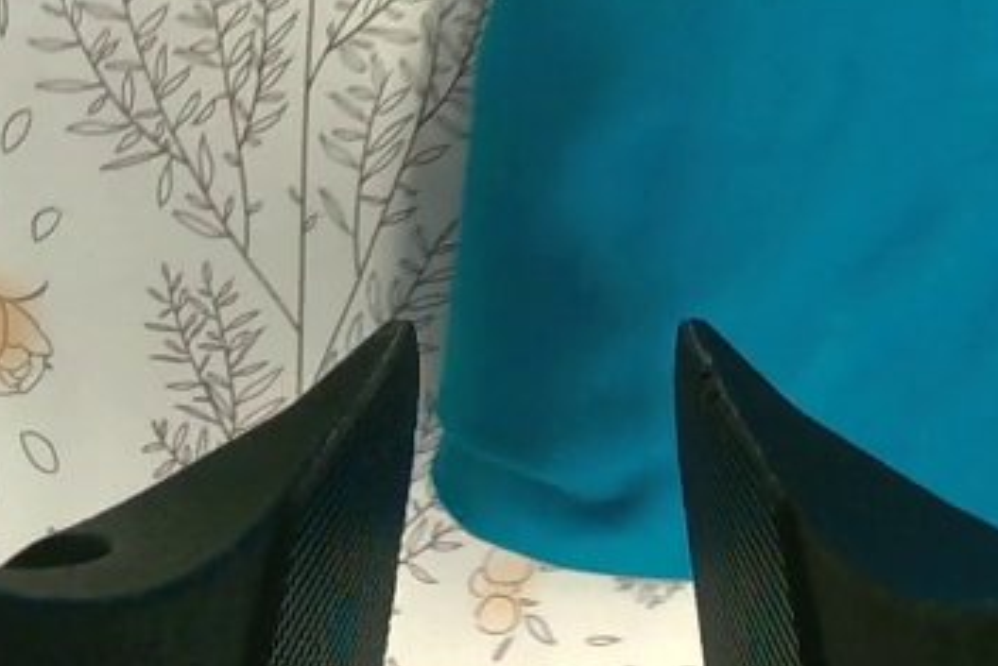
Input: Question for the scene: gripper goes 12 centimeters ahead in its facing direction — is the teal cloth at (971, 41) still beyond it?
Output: No.
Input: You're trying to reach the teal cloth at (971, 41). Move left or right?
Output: I'm going with right.
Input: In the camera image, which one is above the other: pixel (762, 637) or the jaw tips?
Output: The jaw tips appear above pixel (762, 637) in the camera image.
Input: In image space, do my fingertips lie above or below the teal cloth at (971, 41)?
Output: In the image, the fingertips are below the teal cloth at (971, 41).
